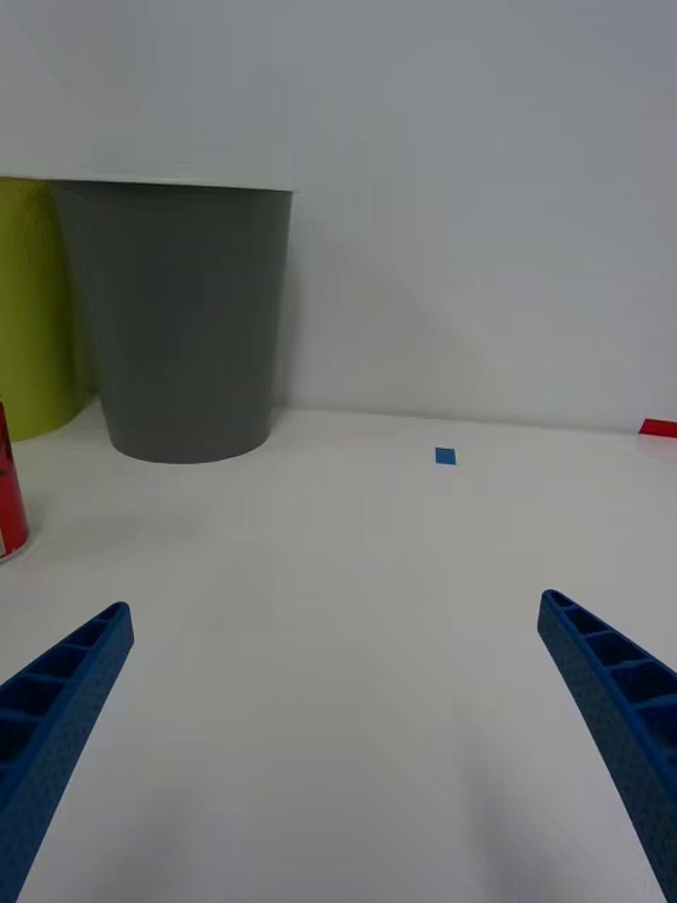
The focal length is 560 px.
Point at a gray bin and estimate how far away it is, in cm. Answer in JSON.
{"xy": [179, 315], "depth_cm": 45.0}
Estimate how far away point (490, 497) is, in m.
0.462
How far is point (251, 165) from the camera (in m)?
0.559
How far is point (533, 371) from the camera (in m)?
0.593
